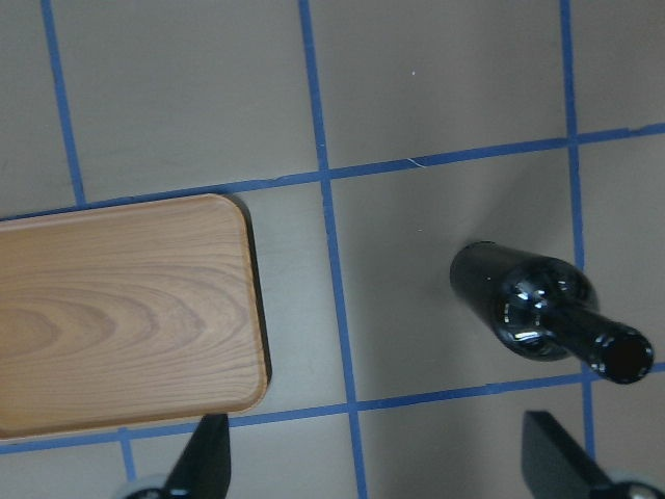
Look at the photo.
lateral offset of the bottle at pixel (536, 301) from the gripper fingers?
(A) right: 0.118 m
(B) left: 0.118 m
A
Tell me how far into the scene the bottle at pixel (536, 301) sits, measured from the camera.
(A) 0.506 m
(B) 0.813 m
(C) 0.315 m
C
